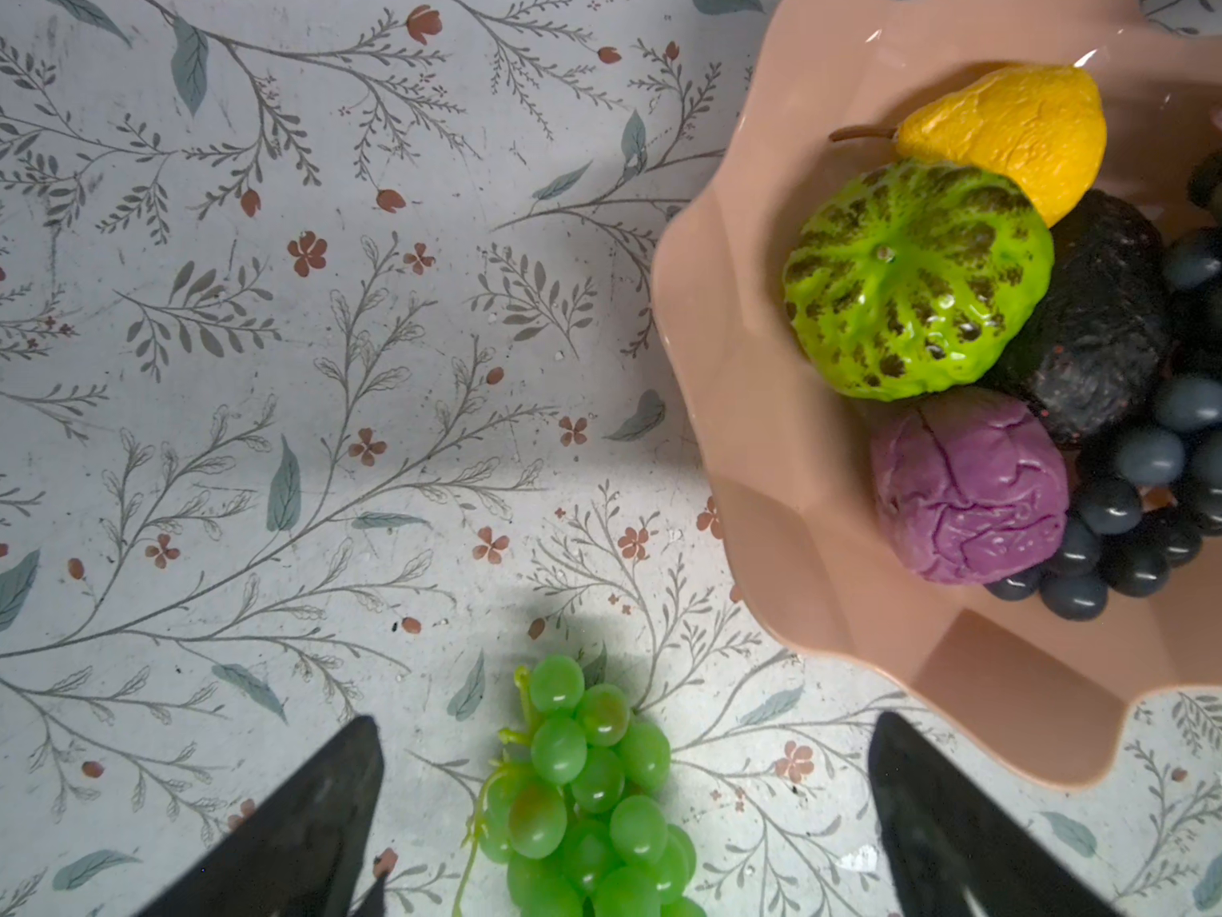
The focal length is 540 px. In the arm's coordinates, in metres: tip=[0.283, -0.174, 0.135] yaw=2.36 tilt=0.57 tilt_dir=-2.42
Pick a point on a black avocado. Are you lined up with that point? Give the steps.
Black avocado: pixel (1082, 359)
Spot straight below the gripper: (602, 606)
Offset right in the picture ≈ 0.154 m
Offset up in the picture ≈ 0.081 m
Picture right, in the arm's axes = (cos(yaw), sin(yaw)) = (cos(2.36), sin(2.36)) = (-0.710, 0.704)
Picture up, in the arm's axes = (-sin(yaw), cos(yaw)) = (-0.704, -0.710)
Move = offset right × picture right + offset up × picture up = 0.154 × (-0.710, 0.704) + 0.081 × (-0.704, -0.710) = (-0.166, 0.051) m
Goal = tip + move = (0.283, -0.174) + (-0.166, 0.051) = (0.117, -0.123) m
Distance to move = √((-0.166)² + 0.051²) = 0.174 m
Lined up (within 0.02 m)? 0.174 ≥ 0.02, so no
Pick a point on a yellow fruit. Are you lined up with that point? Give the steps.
Yellow fruit: pixel (1024, 125)
Spot straight below the gripper: (602, 606)
Offset right in the picture ≈ 0.132 m
Offset up in the picture ≈ 0.149 m
Picture right, in the arm's axes = (cos(yaw), sin(yaw)) = (cos(2.36), sin(2.36)) = (-0.710, 0.704)
Picture up, in the arm's axes = (-sin(yaw), cos(yaw)) = (-0.704, -0.710)
Move = offset right × picture right + offset up × picture up = 0.132 × (-0.710, 0.704) + 0.149 × (-0.704, -0.710) = (-0.199, -0.013) m
Goal = tip + move = (0.283, -0.174) + (-0.199, -0.013) = (0.084, -0.187) m
Distance to move = √((-0.199)² + (-0.013)²) = 0.199 m
Lined up (within 0.02 m)? 0.199 ≥ 0.02, so no
